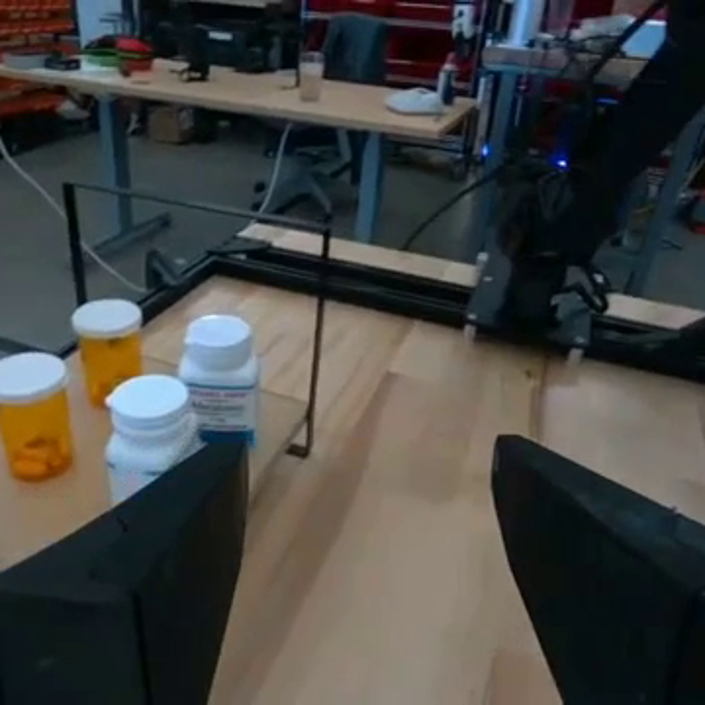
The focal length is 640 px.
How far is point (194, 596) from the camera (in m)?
0.075
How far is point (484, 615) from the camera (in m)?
0.376
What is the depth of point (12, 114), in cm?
417.0
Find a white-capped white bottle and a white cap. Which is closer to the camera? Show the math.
White-capped white bottle: at (155, 441), depth ≈ 31.7 cm
White cap: at (26, 375), depth ≈ 35.9 cm
Depths: 31.7 < 35.9
Closer: white-capped white bottle
